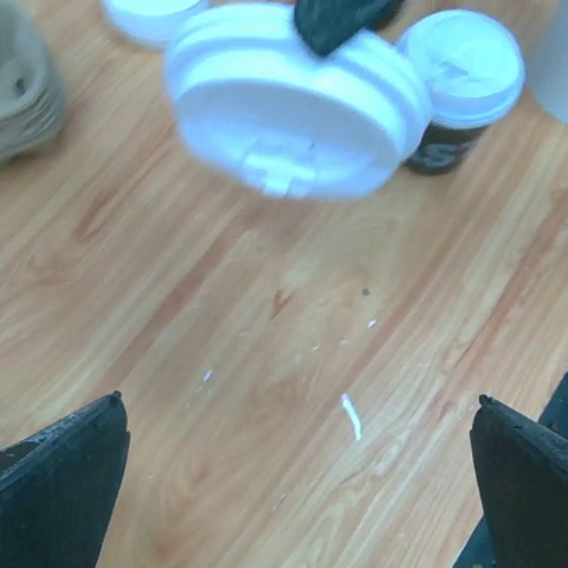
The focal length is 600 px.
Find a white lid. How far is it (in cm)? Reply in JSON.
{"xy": [308, 124], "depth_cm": 18.5}
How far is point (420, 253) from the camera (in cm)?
46.8
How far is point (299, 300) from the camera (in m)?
0.452
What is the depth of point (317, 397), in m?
0.429
